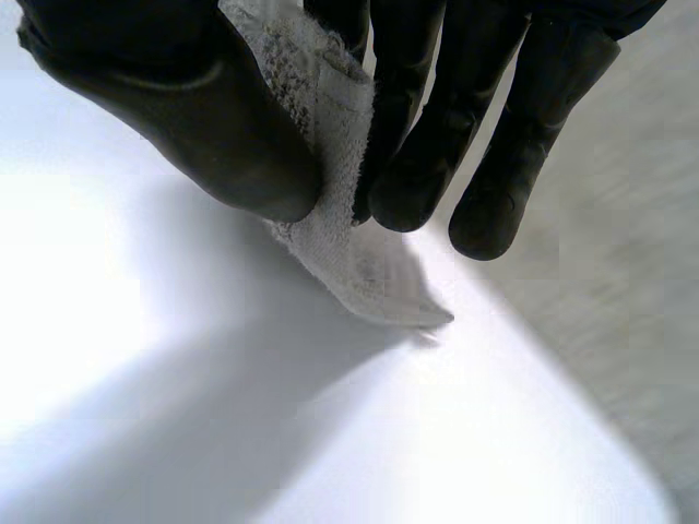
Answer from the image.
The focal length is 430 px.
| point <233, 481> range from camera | 264 millimetres |
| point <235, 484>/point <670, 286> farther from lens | point <670, 286> |
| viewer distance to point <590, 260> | 511 millimetres |
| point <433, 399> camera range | 406 millimetres |
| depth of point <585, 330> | 526 millimetres |
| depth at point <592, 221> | 502 millimetres |
